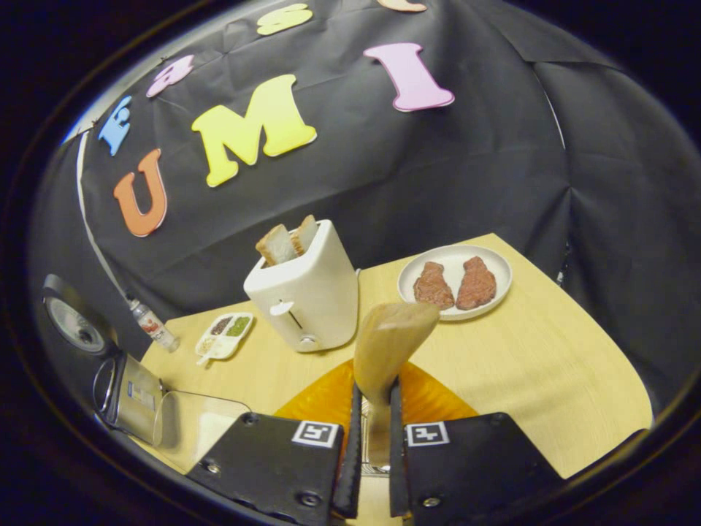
* **far object the toaster at (x=304, y=288) vs the spot at pixel (x=263, y=260):** the spot at pixel (x=263, y=260)
* **distance camera to the spot at pixel (x=215, y=199):** 22.9 inches
* **real distance the toaster at (x=304, y=288) to the spot at pixel (x=546, y=299):** 14.4 inches
* **the spot at pixel (x=510, y=191) camera range:** 21.4 inches
* **the spot at pixel (x=566, y=246)-the spot at pixel (x=469, y=334) closer to camera:** the spot at pixel (x=469, y=334)
* **the spot at pixel (x=546, y=299) depth from viewpoint:** 10.6 inches
* **camera-to-spot at pixel (x=456, y=366) distance:** 9.8 inches
